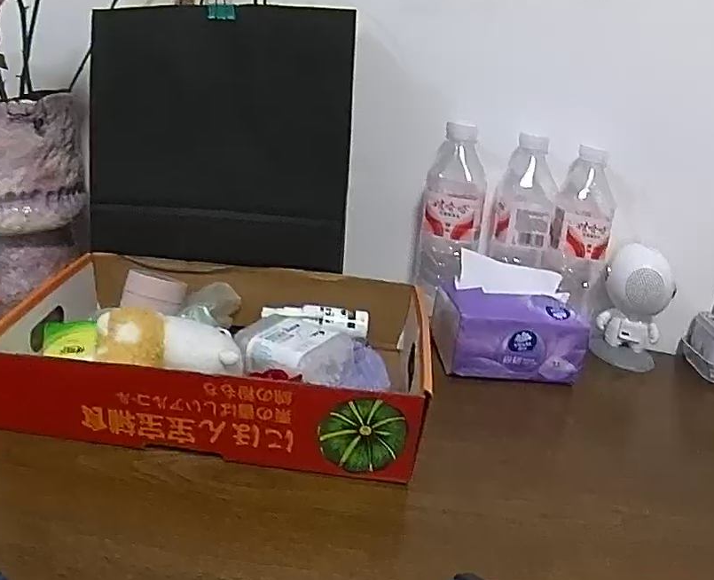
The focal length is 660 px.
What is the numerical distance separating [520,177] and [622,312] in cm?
18.9

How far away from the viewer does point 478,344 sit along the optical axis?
1.994ft

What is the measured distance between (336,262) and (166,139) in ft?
0.660

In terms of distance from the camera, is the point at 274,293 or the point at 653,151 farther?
the point at 653,151

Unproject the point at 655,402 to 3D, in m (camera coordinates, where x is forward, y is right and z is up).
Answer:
(0.631, 0.314, -0.100)

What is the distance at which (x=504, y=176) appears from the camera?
0.722 metres

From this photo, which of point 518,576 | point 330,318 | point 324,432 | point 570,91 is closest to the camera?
point 518,576

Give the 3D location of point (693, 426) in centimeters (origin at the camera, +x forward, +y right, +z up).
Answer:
(59.4, 34.4, -11.7)

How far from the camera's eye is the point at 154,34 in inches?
22.64

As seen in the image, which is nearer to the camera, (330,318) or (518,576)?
(518,576)

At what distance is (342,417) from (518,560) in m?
0.148

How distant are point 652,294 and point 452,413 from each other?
296 millimetres

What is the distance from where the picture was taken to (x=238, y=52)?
0.579 metres

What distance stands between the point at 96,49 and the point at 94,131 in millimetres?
85

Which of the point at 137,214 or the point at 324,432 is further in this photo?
the point at 137,214

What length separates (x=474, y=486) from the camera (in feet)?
1.494

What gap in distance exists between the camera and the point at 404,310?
2.108 ft

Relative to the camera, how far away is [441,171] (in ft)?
2.265

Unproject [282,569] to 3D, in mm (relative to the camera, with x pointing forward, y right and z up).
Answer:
(353, -40, -160)

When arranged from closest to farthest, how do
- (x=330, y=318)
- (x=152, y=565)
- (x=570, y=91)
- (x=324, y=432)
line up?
1. (x=152, y=565)
2. (x=324, y=432)
3. (x=330, y=318)
4. (x=570, y=91)

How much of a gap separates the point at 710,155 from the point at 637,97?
0.377 feet

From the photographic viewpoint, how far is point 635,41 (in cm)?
66.4

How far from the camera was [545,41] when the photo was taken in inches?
26.51
